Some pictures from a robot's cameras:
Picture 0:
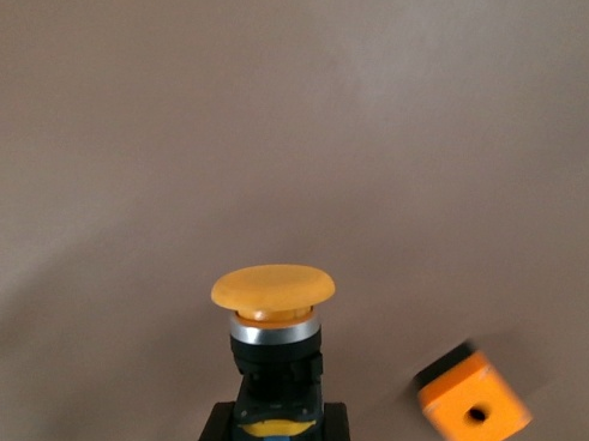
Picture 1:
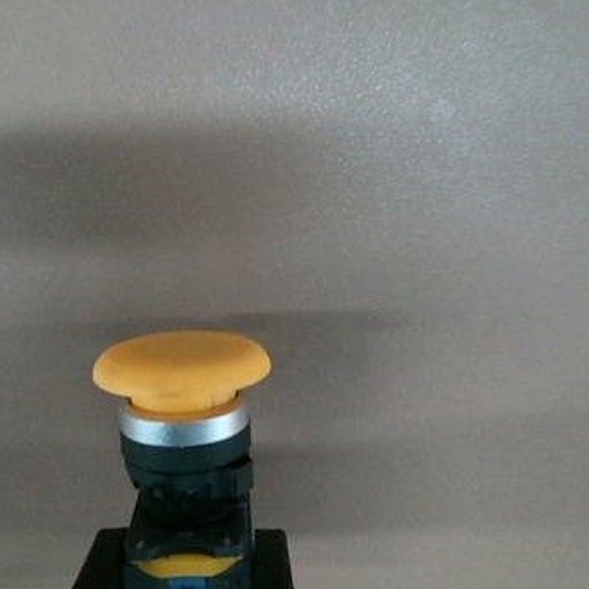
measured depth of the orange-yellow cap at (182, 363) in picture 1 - 14.4 centimetres
